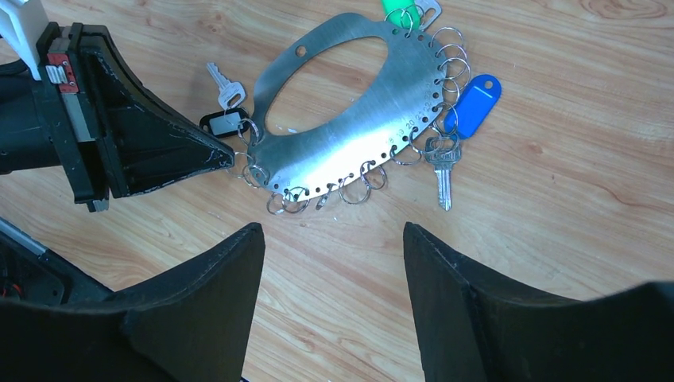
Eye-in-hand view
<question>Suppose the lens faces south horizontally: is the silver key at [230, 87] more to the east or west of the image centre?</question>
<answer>east</answer>
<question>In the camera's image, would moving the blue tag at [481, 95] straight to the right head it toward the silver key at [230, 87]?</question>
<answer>no</answer>
